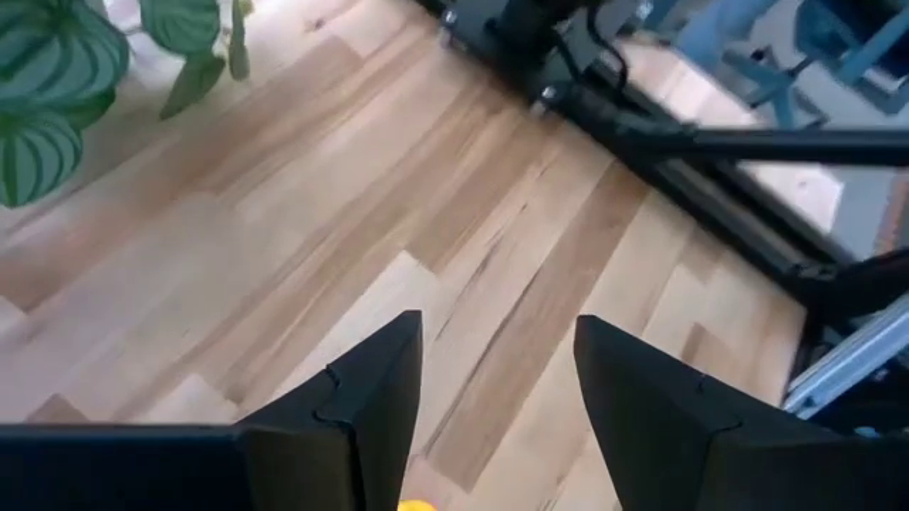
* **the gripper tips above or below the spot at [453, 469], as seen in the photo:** above
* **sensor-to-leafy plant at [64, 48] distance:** 234 mm
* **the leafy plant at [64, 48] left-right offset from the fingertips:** 212 mm left
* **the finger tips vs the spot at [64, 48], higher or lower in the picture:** lower
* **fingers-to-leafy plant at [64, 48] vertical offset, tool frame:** 77 mm up
